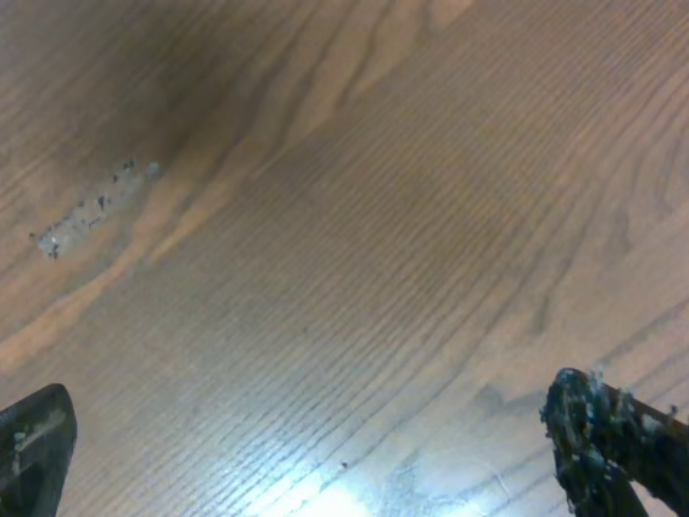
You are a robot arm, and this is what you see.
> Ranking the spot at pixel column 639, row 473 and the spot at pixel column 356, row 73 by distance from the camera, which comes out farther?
Of the spot at pixel column 639, row 473 and the spot at pixel column 356, row 73, the camera is farther from the spot at pixel column 356, row 73.
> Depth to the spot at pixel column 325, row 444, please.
From the viewpoint of this photo, the spot at pixel column 325, row 444 is 26.6 cm away.
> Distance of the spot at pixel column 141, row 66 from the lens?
The spot at pixel column 141, row 66 lies at roughly 26.6 cm from the camera.
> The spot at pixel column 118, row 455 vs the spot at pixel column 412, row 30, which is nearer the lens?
Of the spot at pixel column 118, row 455 and the spot at pixel column 412, row 30, the shallower in depth is the spot at pixel column 118, row 455.
